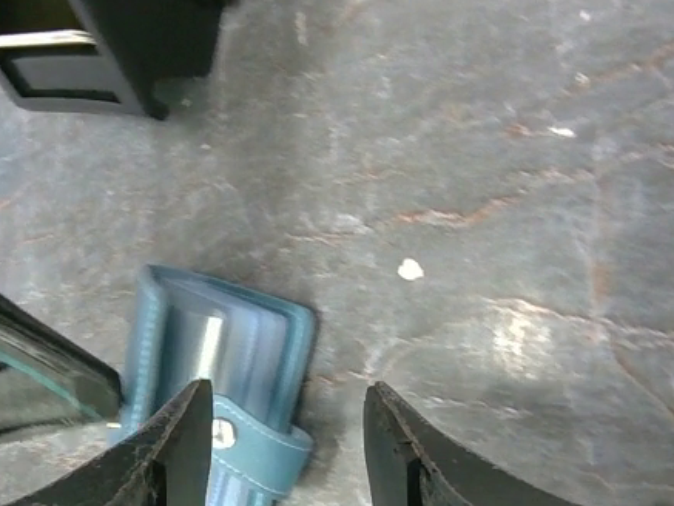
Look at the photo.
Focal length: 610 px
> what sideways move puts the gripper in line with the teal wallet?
Left 2.1 centimetres
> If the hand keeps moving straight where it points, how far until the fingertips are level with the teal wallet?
4.8 centimetres
